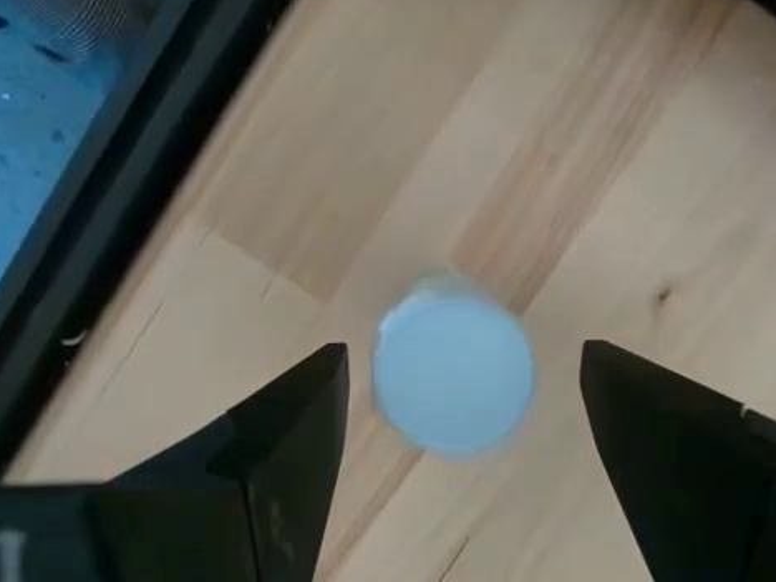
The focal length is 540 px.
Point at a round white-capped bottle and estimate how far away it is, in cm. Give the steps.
Position in the image: (453, 365)
Endpoints: (402, 433), (499, 305)
Apparent size = √((499 - 402)² + (433 - 305)²) = 161 px
Actual size ≈ 2.6 cm
Distance from the camera = focal length × actual size / apparent size = 540 × 2.6 / 161 = 8.7 cm
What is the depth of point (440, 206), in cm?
14.6
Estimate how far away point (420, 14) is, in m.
0.141
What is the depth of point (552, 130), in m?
0.144
